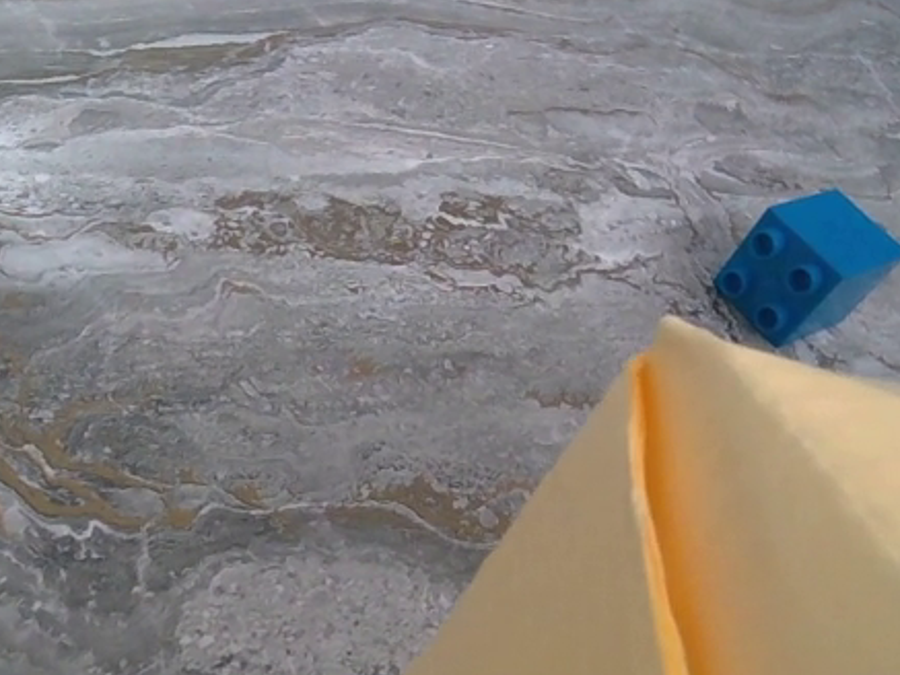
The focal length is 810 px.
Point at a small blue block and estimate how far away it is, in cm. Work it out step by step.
Location: (816, 254)
Edge pixels: (748, 321), (860, 209)
Size in the image = sqrt((860 - 748)^2 + (321 - 209)^2) = 158 px
Physical size: about 5.0 cm
Depth = focal length * physical size / size in the image = 810 * 5.0 / 158 = 25.6 cm
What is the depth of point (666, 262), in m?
0.27
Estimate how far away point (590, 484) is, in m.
0.07
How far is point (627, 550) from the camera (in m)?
0.06
